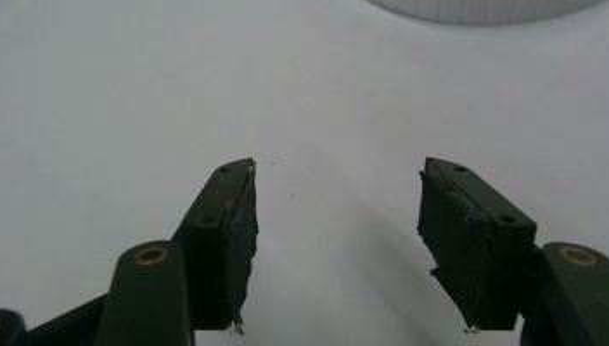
In this image, pixel x=94, y=251 is behind pixel x=388, y=339 by roughly 1.4 in.
Pixel x=99, y=189 and pixel x=388, y=339 sit about 5.4 in from each other.
Along the optical axis, pixel x=64, y=59 is offset behind pixel x=208, y=189 by 5.3 in.
The straight-line distance between pixel x=94, y=251 and pixel x=450, y=70 is 6.7 in.
The estimated depth of pixel x=606, y=49 from the camera is 5.9 in.
The distance separating pixel x=606, y=49 and pixel x=64, y=59 is roughly 10.7 in.
